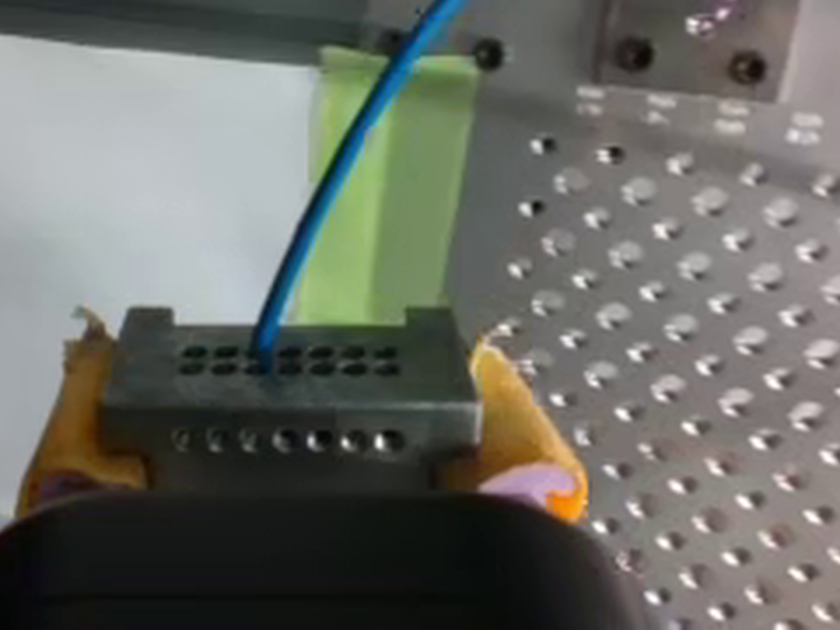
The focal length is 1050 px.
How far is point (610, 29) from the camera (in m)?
0.31
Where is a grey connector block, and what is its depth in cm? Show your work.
Location: (288, 383)
Endpoints: (103, 399), (477, 399)
Apparent span = 477 - 103 = 374 px
True span ≈ 4.4 cm
Depth = focal length * true span / apparent span = 1050 * 4.4 / 374 = 12.4 cm
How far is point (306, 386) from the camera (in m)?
0.12
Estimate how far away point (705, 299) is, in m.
0.32
